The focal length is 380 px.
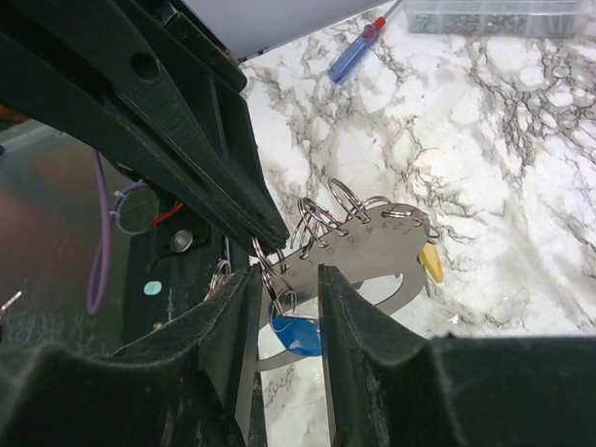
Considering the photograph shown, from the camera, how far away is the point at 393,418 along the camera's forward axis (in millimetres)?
37

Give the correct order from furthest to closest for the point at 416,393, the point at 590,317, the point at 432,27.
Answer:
the point at 432,27 → the point at 590,317 → the point at 416,393

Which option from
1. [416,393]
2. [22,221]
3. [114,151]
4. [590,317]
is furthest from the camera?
[22,221]

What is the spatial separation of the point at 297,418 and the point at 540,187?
29.9 cm

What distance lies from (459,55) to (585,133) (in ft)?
0.595

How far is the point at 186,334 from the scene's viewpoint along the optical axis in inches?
3.19

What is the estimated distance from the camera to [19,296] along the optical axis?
502 mm

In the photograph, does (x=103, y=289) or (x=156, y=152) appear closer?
(x=156, y=152)

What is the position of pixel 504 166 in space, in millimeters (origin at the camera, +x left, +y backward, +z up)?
(-203, -369, 56)

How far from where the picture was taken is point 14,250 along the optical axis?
21.90 inches

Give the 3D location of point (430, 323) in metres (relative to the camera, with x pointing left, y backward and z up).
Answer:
(-0.111, -0.316, -0.084)

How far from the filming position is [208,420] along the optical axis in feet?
0.222

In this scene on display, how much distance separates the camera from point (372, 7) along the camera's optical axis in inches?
23.67

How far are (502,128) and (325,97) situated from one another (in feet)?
0.723

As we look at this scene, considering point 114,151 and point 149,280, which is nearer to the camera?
point 114,151

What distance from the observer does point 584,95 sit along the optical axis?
378mm

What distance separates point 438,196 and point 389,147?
3.41 inches

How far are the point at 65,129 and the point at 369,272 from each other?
132mm

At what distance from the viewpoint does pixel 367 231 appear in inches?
6.41

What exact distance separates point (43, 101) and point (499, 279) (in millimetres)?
329

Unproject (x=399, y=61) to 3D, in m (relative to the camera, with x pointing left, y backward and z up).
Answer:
(-0.133, -0.496, 0.212)

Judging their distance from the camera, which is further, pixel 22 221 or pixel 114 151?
pixel 22 221

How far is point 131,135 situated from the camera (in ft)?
0.445
